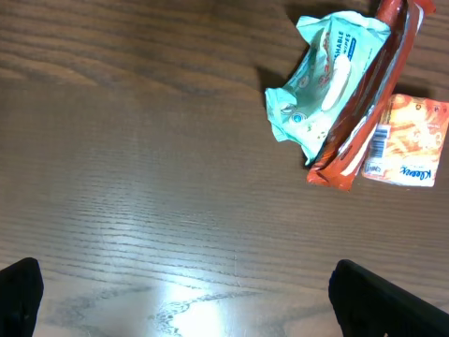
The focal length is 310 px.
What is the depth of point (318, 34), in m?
0.233
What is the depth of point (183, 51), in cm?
26.4
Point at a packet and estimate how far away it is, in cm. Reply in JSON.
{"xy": [407, 141], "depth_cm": 25.1}
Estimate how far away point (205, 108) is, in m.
0.271
